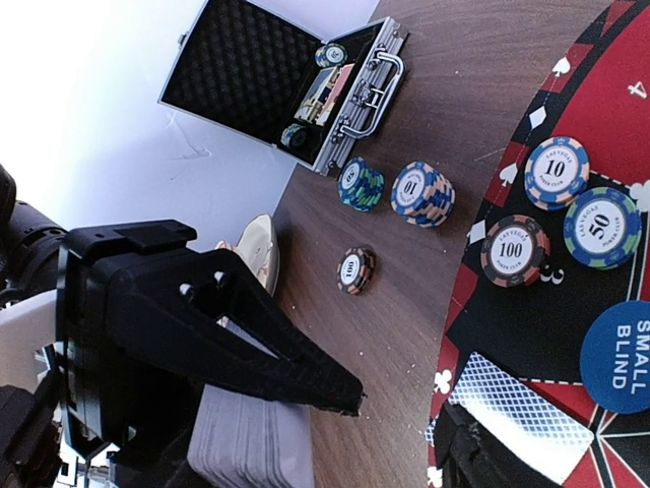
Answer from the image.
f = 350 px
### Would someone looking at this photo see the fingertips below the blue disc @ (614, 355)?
Yes.

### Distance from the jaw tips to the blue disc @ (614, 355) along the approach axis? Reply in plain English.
0.7 in from the fingertips.

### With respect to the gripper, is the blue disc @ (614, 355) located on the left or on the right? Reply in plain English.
Confirmed: right.

